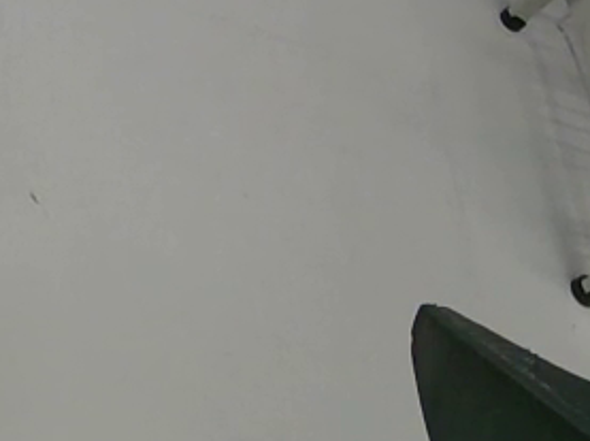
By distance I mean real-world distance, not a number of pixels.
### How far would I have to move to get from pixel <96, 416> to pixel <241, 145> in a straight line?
8in

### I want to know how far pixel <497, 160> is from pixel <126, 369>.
14in

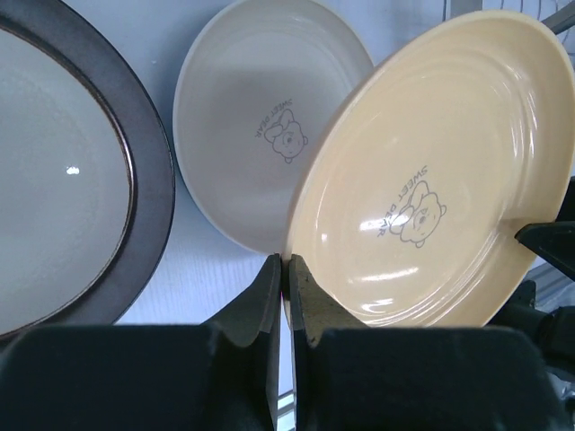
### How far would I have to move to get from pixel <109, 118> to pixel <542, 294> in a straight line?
28in

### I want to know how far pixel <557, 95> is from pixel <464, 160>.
2in

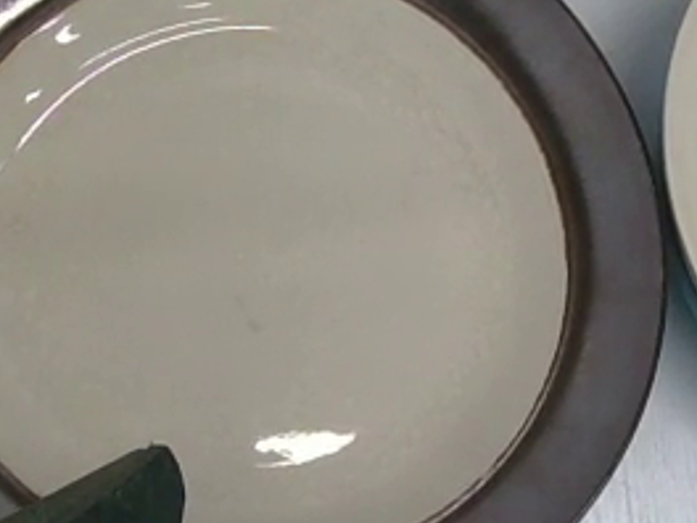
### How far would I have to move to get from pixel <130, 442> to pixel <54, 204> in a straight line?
3in

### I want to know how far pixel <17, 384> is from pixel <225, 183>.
3in

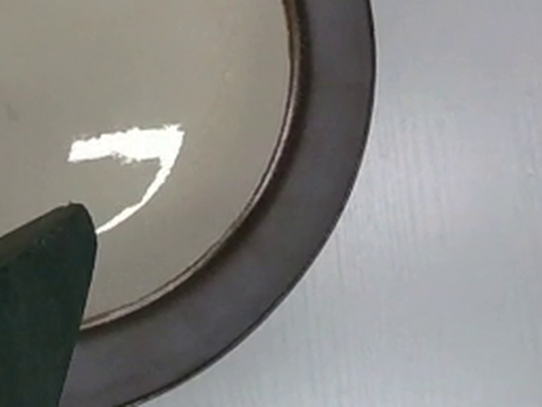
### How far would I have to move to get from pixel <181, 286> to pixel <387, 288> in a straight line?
3in

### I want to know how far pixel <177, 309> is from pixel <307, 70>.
3in

